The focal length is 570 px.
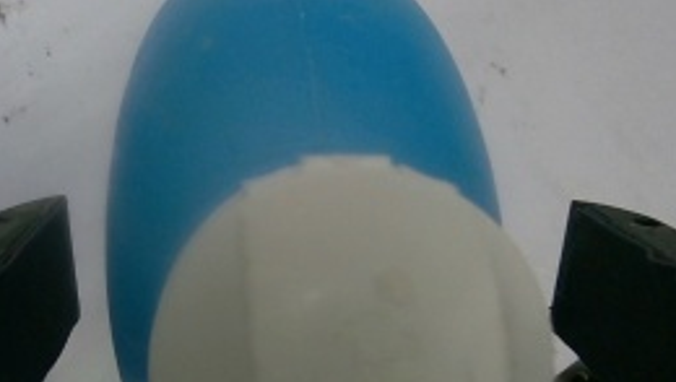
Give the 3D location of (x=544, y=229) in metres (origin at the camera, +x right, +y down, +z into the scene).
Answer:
(0.085, 0.016, 0.253)

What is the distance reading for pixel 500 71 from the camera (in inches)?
9.66

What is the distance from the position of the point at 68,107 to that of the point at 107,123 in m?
0.017

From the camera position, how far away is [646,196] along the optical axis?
0.853 feet

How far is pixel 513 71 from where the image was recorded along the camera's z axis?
0.247 meters

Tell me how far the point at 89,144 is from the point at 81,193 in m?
0.020

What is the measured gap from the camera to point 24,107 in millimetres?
210

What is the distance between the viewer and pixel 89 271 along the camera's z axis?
218mm

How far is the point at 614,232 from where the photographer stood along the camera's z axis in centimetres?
8.9

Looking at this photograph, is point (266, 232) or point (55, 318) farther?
point (55, 318)

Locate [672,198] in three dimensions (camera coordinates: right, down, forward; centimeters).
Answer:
(14.0, 0.3, 26.2)

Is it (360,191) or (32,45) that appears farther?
(32,45)

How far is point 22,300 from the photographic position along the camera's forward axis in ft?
0.248

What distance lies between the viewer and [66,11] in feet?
0.693

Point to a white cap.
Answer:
(354, 328)

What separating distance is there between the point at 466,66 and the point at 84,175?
0.535ft
